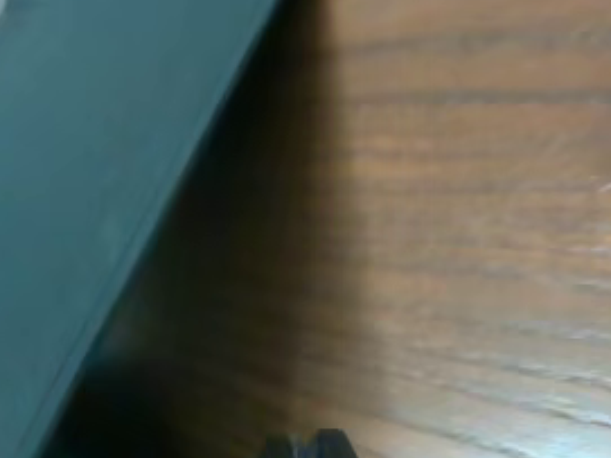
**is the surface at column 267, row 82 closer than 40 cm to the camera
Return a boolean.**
true

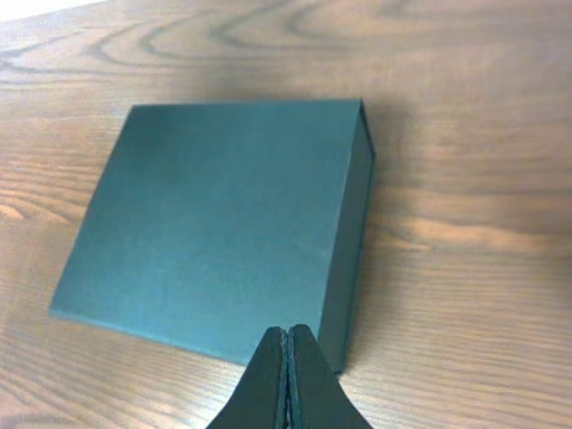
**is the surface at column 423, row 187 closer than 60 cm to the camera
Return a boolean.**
true

